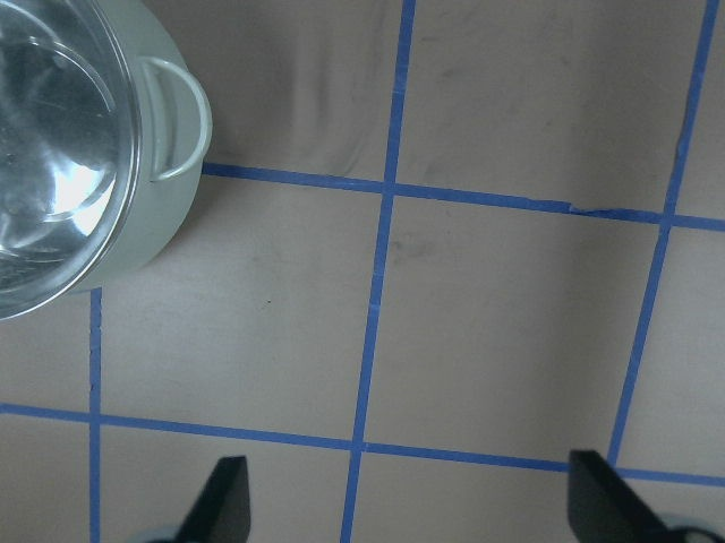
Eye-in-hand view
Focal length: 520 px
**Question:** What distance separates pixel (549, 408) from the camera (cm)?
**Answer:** 47.5

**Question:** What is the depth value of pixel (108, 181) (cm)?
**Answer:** 39.8

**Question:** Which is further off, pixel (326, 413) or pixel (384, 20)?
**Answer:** pixel (326, 413)

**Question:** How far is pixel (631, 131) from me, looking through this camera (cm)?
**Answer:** 42.5

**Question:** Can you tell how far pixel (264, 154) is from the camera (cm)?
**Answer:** 43.1

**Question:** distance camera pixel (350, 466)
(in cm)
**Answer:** 48.9

